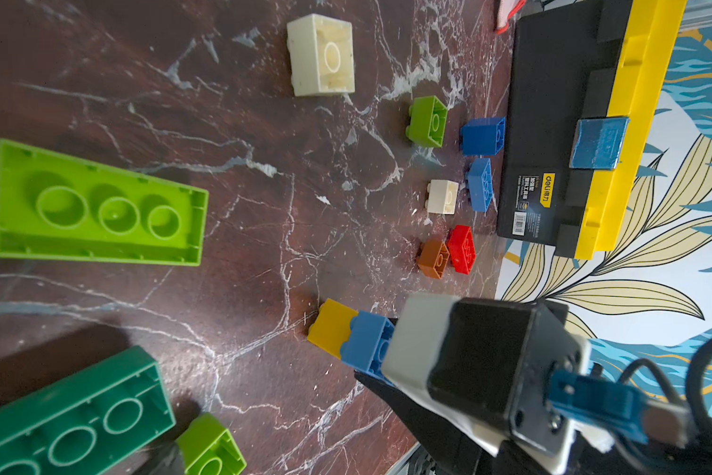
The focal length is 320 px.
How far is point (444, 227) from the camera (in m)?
0.406
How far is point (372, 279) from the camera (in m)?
0.291
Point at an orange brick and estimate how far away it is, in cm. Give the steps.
Pixel: (433, 258)
Edges: (425, 275), (440, 237)
Apparent span = √((440 − 425)² + (275 − 237)²) = 41 px
Physical span ≈ 4.2 cm
Depth = focal length × physical span / apparent span = 320 × 4.2 / 41 = 32.8 cm
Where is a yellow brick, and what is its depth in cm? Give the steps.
Pixel: (330, 326)
Edges: (322, 349), (342, 304)
Apparent span = √((342 − 322)² + (349 − 304)²) = 49 px
Physical span ≈ 3.2 cm
Depth = focal length × physical span / apparent span = 320 × 3.2 / 49 = 20.9 cm
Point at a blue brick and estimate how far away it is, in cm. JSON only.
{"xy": [369, 344], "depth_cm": 18.5}
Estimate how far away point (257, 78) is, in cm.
16.2
